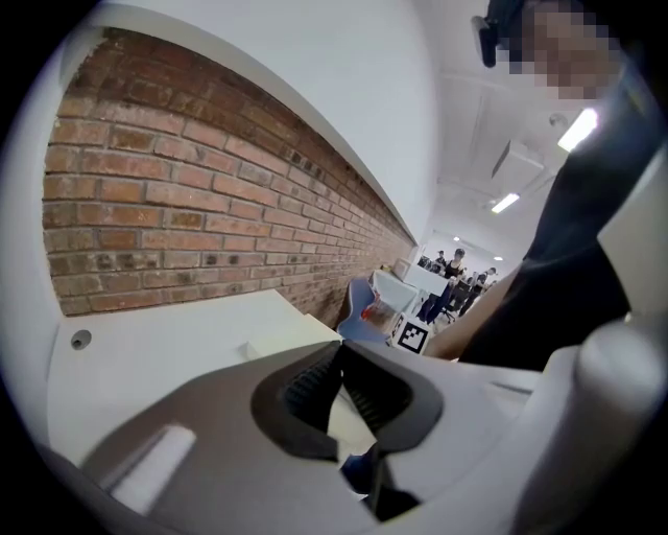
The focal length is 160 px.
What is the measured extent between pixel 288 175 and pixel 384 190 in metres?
0.62

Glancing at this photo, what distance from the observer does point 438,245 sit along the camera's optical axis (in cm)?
466.5

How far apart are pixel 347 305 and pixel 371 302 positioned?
0.43 meters

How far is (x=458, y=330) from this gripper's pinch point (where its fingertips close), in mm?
306

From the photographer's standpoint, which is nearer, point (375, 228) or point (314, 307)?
point (314, 307)

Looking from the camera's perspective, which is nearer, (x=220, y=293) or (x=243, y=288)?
(x=220, y=293)

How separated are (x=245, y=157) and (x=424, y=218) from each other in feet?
11.33

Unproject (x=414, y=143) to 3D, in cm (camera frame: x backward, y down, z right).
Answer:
(-98.4, -97.5, 62.6)

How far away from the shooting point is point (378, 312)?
1.99 metres

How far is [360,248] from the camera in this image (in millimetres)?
1343

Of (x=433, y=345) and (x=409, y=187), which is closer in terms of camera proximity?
(x=433, y=345)

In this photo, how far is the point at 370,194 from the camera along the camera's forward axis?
107.7 cm

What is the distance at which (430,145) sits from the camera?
136.1 centimetres

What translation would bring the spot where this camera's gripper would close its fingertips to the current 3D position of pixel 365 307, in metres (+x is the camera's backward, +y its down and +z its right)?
(-1.215, 0.309, 0.250)

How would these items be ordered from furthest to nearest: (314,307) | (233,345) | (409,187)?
(409,187) > (314,307) > (233,345)

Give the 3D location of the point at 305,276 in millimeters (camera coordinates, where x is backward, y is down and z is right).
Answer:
(-885, 59, -176)

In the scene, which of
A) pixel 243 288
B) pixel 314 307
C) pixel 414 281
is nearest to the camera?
pixel 243 288

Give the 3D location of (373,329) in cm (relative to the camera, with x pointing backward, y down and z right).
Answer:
(-145.1, 62.3, 36.2)

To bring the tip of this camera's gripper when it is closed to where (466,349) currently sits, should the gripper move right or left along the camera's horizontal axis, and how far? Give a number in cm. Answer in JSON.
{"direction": "right", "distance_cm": 26.7}

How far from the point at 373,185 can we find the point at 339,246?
1.452 ft

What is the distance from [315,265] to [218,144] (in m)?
0.73

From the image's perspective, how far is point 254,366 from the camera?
68mm

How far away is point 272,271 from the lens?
2.212 feet

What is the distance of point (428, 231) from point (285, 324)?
5095 millimetres

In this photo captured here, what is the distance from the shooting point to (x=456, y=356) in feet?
0.87

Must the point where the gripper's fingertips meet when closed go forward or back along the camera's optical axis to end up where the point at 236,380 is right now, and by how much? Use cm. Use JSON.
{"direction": "back", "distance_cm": 5.6}

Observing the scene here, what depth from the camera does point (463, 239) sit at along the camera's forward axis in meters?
3.75
